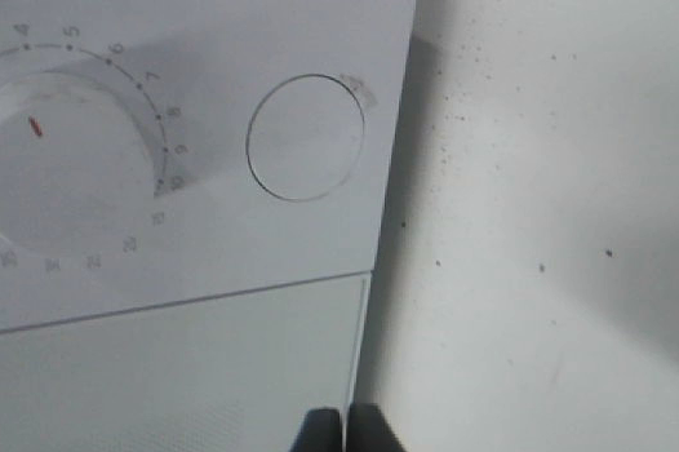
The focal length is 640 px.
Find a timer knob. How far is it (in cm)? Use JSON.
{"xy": [65, 162], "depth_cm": 13.4}
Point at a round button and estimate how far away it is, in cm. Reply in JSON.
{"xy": [306, 137], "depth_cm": 17.1}
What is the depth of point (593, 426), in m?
0.146
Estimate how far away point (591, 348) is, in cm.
14.4
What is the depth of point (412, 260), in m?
0.209
